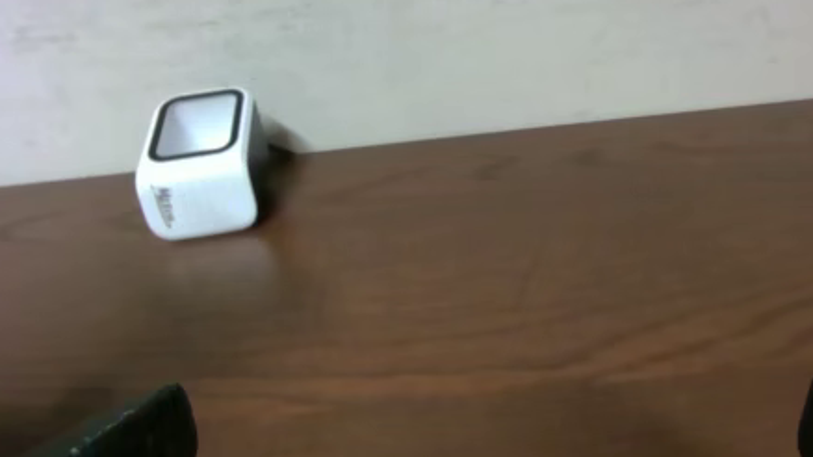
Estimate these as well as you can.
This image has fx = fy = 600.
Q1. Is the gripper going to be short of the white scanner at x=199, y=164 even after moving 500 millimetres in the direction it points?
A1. no

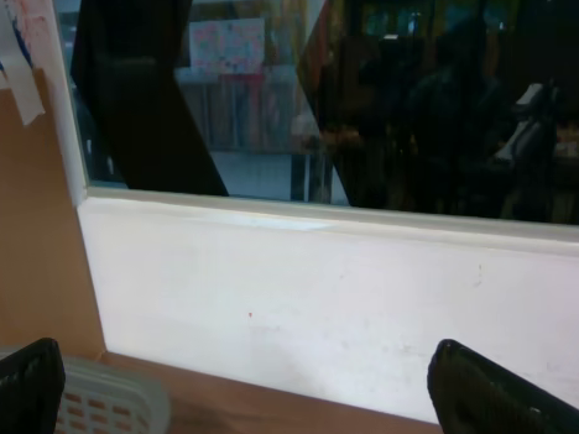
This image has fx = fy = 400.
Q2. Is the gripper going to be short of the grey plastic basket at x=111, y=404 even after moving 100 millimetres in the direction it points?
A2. yes

